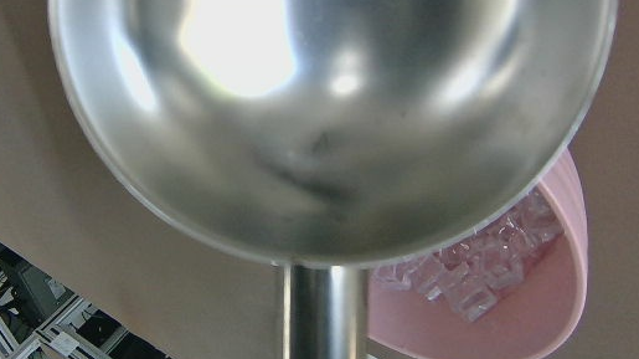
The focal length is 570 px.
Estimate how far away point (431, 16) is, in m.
0.13
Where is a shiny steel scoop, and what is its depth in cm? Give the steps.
Location: (330, 46)
Endpoints: (66, 88), (593, 88)
Size in pixels = 593 - 66 = 527 px
Physical size: about 12.1 cm
Distance = focal length * physical size / size in pixels = 570 * 12.1 / 527 = 13.1 cm
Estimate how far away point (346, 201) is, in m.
0.12
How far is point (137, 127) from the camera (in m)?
0.13
